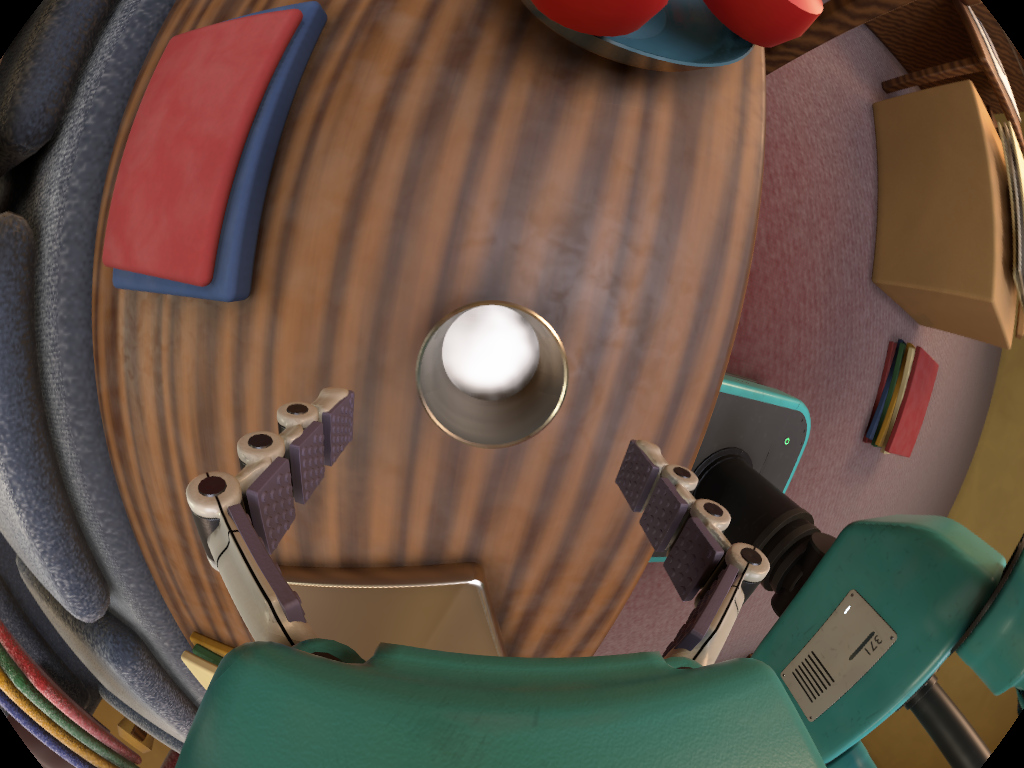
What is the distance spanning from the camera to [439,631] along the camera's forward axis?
1.347 feet

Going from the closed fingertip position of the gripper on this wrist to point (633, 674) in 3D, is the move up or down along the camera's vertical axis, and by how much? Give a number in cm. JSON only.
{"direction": "down", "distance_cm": 1.9}

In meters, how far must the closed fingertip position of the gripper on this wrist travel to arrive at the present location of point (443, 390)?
0.145

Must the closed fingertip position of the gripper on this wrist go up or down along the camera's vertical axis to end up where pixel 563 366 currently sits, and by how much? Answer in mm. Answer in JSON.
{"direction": "up", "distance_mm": 35}

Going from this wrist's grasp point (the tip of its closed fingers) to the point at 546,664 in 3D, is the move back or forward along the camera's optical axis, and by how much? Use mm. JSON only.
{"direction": "back", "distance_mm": 107}

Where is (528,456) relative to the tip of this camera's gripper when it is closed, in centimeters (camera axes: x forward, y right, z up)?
(20.4, 2.4, -4.7)

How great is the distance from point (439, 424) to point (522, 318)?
0.120 m

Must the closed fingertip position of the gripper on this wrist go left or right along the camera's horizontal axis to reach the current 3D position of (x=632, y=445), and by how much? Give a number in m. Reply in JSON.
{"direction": "right", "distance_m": 0.059}

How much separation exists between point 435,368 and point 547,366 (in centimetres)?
8.8

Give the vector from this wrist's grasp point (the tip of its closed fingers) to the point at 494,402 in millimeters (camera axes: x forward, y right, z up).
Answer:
(172, -7, 7)

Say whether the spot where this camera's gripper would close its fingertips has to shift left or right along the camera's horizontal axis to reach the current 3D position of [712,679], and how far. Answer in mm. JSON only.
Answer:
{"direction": "right", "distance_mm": 37}

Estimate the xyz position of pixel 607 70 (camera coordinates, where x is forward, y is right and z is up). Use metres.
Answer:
(0.251, 0.092, 0.301)

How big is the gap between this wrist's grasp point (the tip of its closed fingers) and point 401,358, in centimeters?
19.7

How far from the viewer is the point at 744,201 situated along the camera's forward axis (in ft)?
0.964

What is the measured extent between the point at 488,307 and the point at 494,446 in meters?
0.120

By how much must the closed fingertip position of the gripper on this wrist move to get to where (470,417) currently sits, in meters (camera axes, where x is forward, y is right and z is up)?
(0.134, -0.024, -0.003)

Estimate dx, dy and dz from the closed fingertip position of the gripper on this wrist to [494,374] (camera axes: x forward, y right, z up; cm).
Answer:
(17.0, -0.7, 3.2)

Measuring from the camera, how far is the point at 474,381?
318mm

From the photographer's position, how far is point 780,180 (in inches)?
29.84

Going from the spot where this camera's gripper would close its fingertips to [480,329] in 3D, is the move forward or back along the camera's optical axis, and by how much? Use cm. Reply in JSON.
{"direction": "forward", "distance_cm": 15.8}
